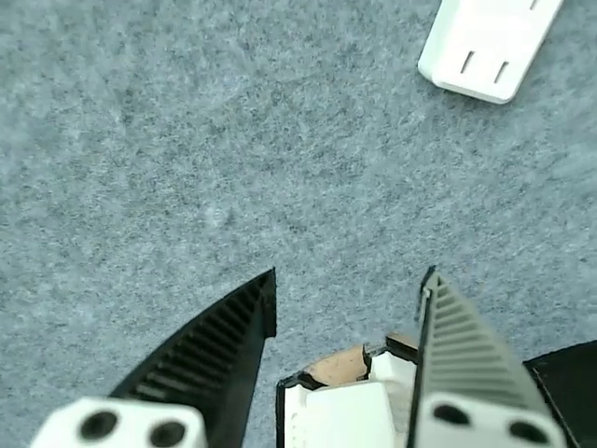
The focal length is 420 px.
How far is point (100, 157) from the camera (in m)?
0.169
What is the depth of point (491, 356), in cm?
9.1
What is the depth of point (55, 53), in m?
0.147
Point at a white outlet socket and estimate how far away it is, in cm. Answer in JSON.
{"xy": [491, 41], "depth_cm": 12.8}
